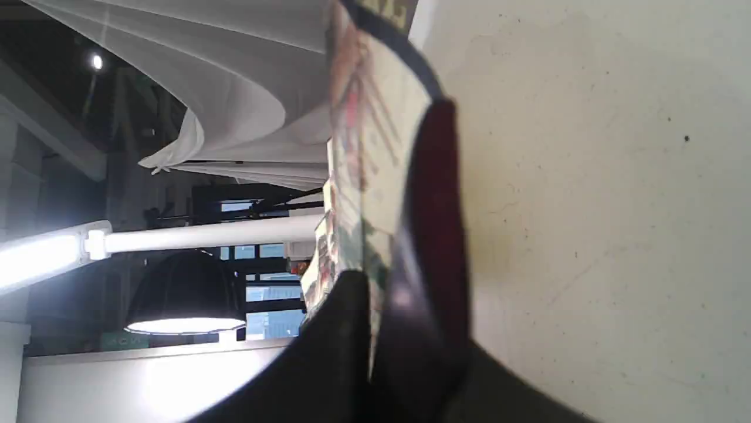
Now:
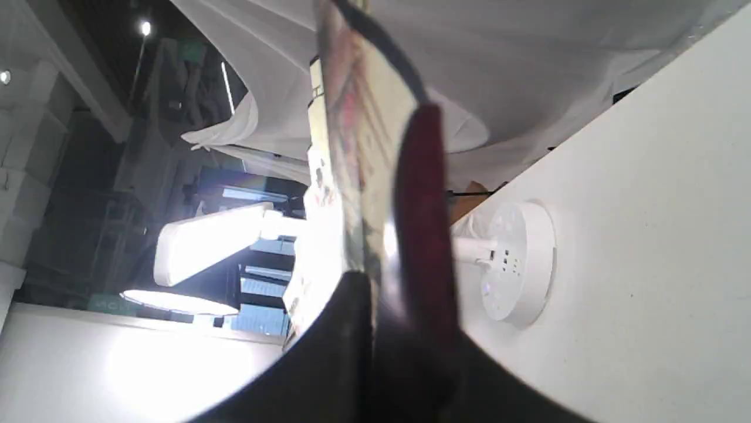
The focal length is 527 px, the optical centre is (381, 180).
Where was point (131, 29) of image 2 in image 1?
[82, 65]
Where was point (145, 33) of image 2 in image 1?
[97, 66]
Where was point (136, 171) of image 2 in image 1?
[121, 205]
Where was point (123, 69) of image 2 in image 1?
[84, 107]
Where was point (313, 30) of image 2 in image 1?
[228, 29]
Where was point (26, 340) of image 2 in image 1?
[46, 392]
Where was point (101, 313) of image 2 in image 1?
[114, 350]
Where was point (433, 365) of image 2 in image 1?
on the gripper
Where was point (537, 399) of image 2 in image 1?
on the gripper
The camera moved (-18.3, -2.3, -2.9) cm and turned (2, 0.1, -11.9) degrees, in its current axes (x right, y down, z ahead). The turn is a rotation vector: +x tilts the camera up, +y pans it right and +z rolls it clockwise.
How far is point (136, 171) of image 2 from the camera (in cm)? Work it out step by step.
Match in image 1: (121, 205)
Lens distortion: small
Corrected for the turn = (121, 205) rotated by (-2, -0.1, 11.9) degrees = (118, 169)
Shift in x = 118 - 136 = -18 px
Pixels from centre = 118 - 381 = -263 px
Depth = (focal length · move right - pixels from centre · move ahead) / shift = (527 · (-18.3) - (-263) · (-2.9)) / (-18) = (-9644.1 - 762.7) / (-18) = -10406.8 / (-18) = 578.2 cm
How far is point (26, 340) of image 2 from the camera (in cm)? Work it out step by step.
Match in image 1: (46, 392)
Lens distortion: small
Corrected for the turn = (46, 392) rotated by (-2, -0.1, 11.9) degrees = (2, 339)
Shift in x = 2 - 26 = -24 px
Pixels from centre = 2 - 381 = -379 px
Depth = (focal length · move right - pixels from centre · move ahead) / shift = (527 · (-18.3) - (-379) · (-2.9)) / (-24) = (-9644.1 - 1099.1) / (-24) = -10743.2 / (-24) = 447.6 cm
